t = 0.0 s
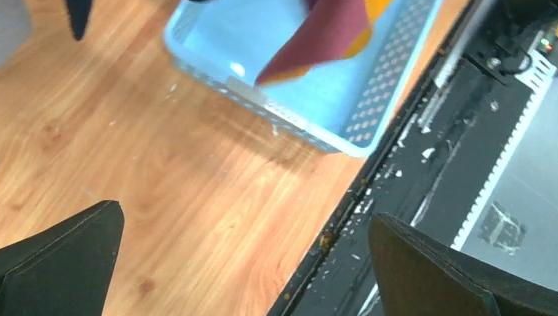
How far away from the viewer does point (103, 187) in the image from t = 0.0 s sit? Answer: approximately 15.9 in
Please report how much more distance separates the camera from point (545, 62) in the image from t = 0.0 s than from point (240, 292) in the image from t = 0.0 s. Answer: approximately 5.5 in
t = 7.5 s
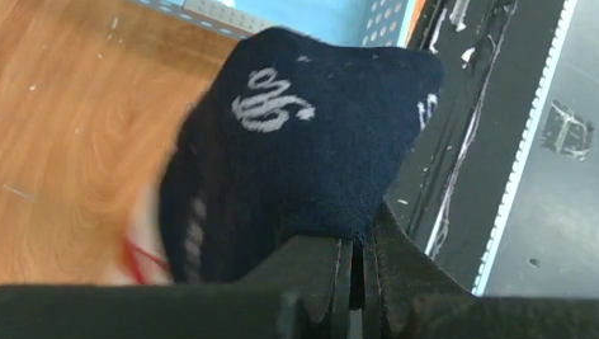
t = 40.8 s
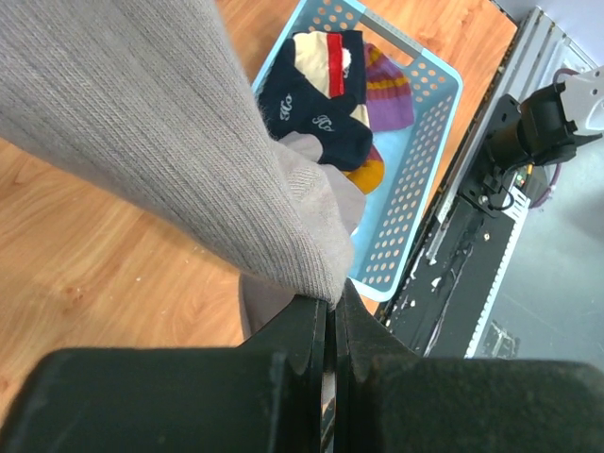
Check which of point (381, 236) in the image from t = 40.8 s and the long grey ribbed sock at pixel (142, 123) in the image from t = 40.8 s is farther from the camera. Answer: point (381, 236) in the image from t = 40.8 s
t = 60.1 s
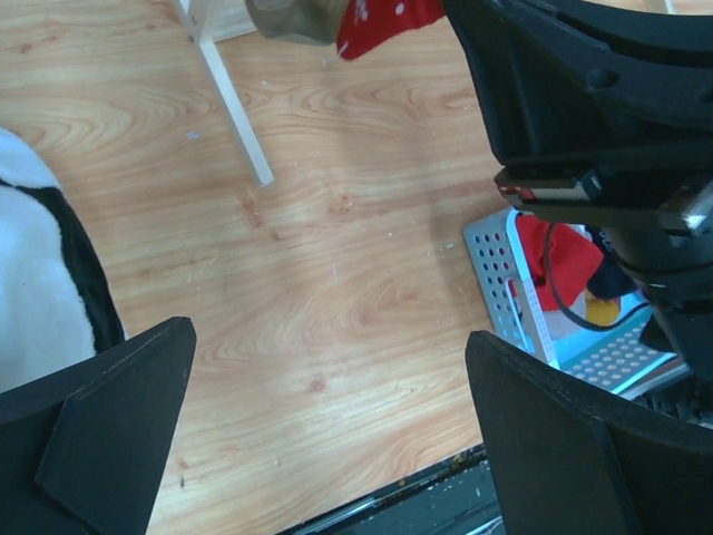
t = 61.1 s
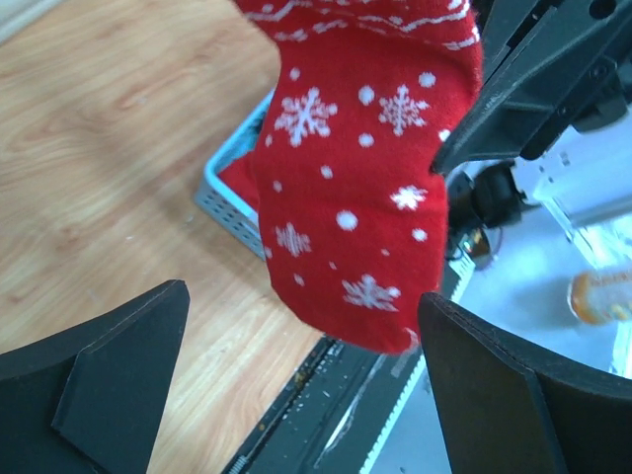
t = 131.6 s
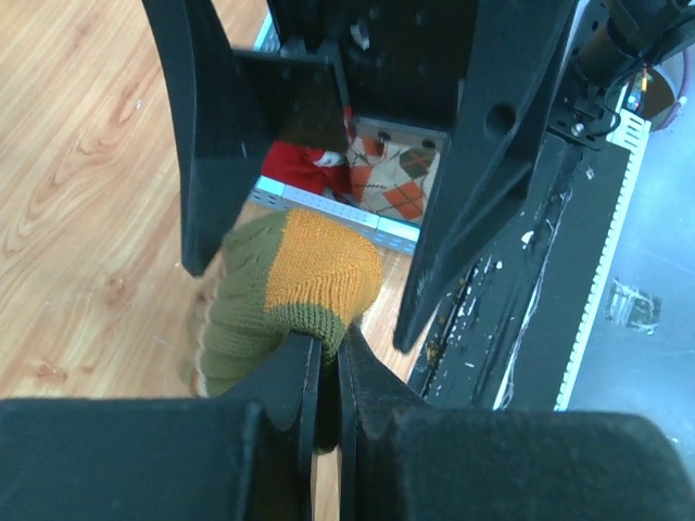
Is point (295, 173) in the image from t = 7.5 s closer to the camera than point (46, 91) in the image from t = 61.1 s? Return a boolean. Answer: true
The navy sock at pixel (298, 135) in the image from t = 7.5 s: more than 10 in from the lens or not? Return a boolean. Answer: false
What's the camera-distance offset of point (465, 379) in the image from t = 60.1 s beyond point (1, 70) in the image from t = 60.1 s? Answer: approximately 6.5 in
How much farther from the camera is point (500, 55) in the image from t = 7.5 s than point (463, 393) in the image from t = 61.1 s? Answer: 14.9 in
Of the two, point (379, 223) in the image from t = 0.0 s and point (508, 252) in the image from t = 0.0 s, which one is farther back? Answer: point (508, 252) in the image from t = 0.0 s
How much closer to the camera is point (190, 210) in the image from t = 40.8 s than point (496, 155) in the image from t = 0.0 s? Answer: 17.1 in
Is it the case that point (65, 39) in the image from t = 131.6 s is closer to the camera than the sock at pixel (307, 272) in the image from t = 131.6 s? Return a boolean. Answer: false
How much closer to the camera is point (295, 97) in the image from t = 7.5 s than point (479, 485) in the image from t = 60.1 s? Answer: 15.3 in
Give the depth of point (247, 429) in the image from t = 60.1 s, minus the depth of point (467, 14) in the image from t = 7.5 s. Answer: -2.7 in
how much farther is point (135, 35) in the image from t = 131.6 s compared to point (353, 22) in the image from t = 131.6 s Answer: approximately 12.4 in
